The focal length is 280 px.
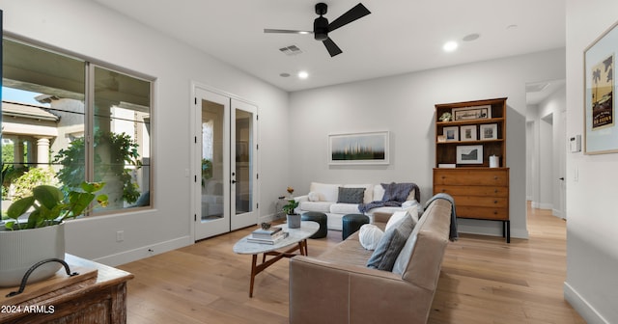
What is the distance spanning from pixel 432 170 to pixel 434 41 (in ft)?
7.19

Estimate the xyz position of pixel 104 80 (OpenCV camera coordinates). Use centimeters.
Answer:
(-242, -97, 331)

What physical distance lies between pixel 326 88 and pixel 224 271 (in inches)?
172

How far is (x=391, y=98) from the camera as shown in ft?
17.9

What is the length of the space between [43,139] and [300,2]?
301 cm

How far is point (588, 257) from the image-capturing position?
2070 millimetres

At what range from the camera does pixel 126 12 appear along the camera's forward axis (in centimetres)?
330

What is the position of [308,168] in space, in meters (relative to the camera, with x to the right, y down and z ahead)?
(-0.01, 0.14, 6.30)

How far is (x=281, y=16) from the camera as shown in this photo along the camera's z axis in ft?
11.1

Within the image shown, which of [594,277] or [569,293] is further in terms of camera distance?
[569,293]

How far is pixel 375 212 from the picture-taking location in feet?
12.1

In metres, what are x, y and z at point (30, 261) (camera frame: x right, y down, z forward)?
(-0.73, 0.26, 0.74)

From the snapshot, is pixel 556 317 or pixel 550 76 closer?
pixel 556 317

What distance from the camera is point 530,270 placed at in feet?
10.2

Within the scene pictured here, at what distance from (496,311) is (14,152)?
4.48 metres

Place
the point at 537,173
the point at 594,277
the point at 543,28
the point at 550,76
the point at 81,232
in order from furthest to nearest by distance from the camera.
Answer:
the point at 537,173 > the point at 550,76 > the point at 543,28 > the point at 81,232 > the point at 594,277

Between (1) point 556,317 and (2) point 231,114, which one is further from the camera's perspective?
(2) point 231,114

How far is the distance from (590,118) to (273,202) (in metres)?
5.01

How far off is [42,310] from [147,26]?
12.8 feet

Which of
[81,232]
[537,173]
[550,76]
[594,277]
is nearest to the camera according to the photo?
[594,277]

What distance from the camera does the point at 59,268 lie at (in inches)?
31.6

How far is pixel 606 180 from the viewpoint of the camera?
1864 mm

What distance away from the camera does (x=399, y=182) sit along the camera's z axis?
5.32 m
